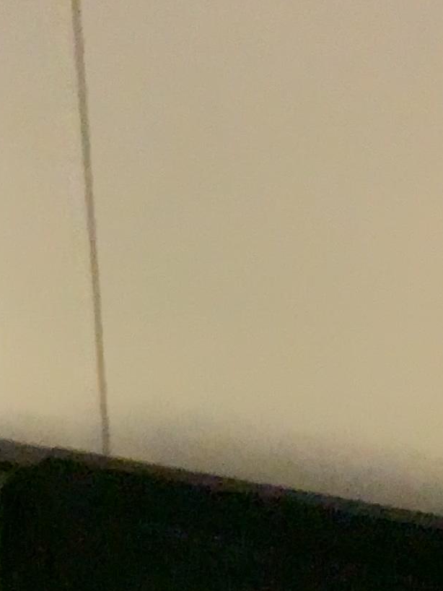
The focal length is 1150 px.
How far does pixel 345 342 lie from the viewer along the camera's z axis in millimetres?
1137

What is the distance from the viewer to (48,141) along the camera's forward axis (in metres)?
1.19

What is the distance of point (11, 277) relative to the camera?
127 centimetres

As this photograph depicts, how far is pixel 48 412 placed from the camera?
1.31 meters

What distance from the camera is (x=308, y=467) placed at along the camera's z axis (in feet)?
3.95

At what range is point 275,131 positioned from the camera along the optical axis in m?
1.09

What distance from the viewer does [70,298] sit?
124 cm

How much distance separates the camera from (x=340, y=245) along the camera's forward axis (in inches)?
43.4
